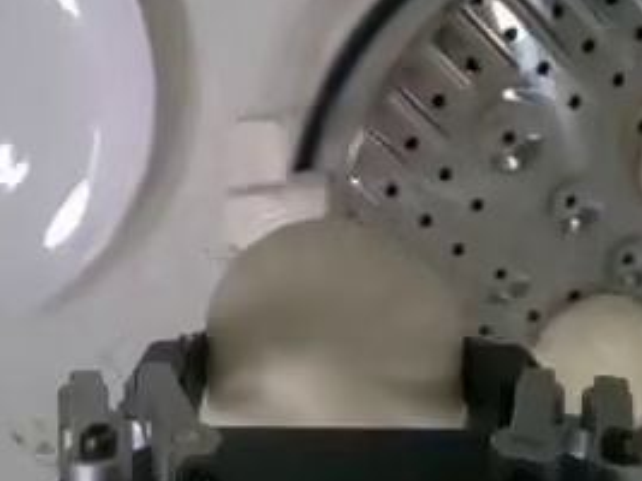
The real-world distance between point column 99, row 354 and point column 518, row 32 is approximately thirty-five centimetres.
Looking through the camera, point column 155, row 176 is about fifty centimetres away.
The image puts point column 518, row 32 at a depth of thirty-seven centimetres.
From where the picture was taken, point column 99, row 354 is about fifty-four centimetres away.
